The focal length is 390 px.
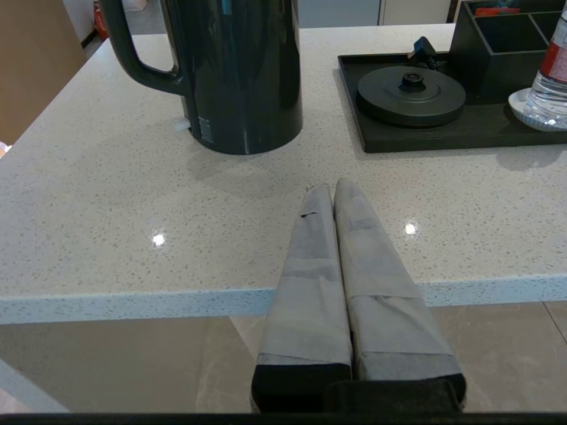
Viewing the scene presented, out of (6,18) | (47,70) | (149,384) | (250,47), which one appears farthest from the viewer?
(47,70)

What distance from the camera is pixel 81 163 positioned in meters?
0.456

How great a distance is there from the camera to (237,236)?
36.0 centimetres

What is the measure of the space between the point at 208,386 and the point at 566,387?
103.1 centimetres

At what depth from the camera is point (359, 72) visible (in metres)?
0.591

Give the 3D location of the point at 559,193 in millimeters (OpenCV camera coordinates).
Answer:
(283, -20, 380)

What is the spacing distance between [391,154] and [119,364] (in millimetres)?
535

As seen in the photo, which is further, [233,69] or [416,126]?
[416,126]

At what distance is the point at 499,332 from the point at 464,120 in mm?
960

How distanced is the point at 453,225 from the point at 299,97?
231mm

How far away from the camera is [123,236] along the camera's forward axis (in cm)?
36.8

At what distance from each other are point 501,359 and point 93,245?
3.900ft

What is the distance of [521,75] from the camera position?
488 millimetres

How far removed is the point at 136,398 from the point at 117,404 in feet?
0.264

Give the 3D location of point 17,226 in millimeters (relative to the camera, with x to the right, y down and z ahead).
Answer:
(-266, 14, 389)

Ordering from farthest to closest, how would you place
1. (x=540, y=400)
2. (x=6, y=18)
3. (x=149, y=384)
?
(x=6, y=18) > (x=540, y=400) > (x=149, y=384)

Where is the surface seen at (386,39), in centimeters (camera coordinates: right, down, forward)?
(18.8, -31.6, 69.1)

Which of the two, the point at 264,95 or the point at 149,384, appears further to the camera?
the point at 149,384

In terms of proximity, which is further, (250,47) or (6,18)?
(6,18)

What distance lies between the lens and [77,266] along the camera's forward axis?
34.7 centimetres

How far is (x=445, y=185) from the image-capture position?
39.6 cm

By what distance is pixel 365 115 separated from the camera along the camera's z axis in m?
0.503

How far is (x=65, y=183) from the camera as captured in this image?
1.418 ft
